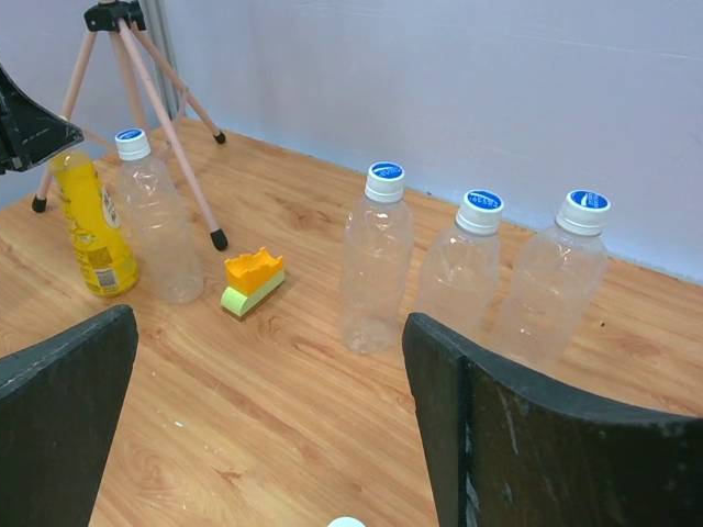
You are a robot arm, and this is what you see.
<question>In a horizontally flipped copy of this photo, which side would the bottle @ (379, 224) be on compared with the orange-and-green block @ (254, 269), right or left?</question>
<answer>left</answer>
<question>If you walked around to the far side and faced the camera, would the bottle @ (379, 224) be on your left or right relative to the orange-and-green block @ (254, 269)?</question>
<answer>left</answer>
